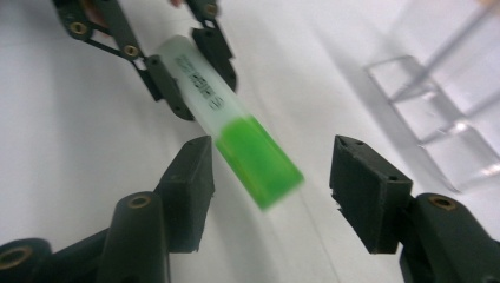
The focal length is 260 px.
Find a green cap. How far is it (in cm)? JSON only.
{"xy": [260, 162], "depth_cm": 11.6}
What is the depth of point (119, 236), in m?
0.055
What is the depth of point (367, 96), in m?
0.217
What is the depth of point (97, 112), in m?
0.187
